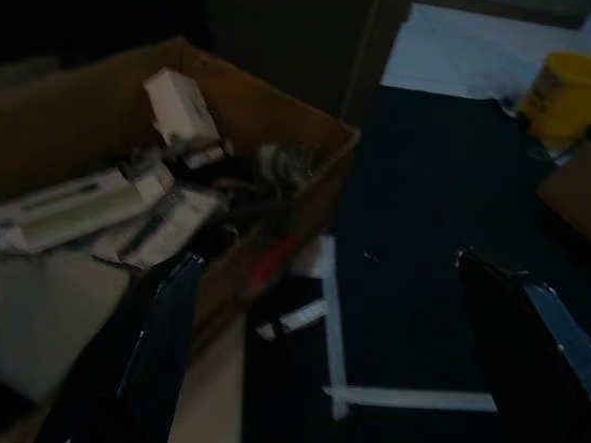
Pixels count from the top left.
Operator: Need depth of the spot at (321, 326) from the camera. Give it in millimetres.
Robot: around 936 millimetres
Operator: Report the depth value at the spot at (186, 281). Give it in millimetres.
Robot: around 98 millimetres
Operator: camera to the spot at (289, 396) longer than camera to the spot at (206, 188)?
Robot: yep
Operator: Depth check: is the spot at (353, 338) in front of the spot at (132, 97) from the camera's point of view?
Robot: nope
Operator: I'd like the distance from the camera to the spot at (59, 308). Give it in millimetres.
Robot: around 407 millimetres
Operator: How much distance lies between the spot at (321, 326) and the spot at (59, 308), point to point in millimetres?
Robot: around 612 millimetres
